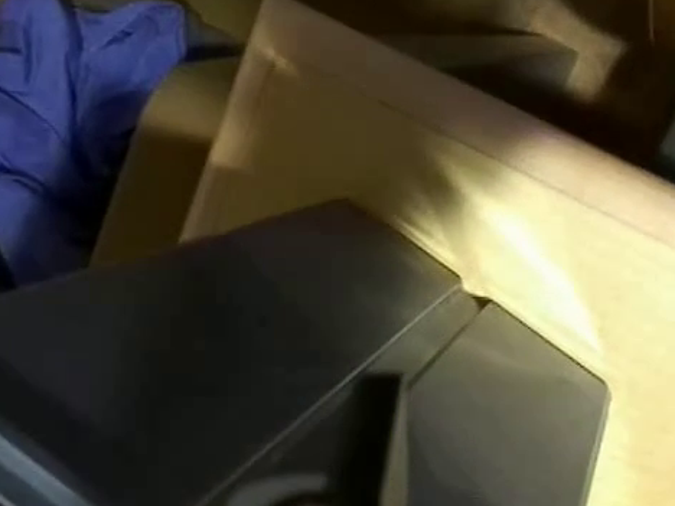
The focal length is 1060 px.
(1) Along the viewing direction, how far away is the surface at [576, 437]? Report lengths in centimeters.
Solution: 48.9 centimeters
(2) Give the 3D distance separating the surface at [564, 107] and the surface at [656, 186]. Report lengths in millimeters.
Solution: 823 millimeters
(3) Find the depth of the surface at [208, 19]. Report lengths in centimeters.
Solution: 96.3 centimeters
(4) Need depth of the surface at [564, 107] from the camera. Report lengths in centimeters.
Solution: 135.3 centimeters
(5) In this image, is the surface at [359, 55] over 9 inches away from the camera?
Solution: Yes
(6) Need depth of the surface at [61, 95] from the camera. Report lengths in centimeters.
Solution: 90.1 centimeters
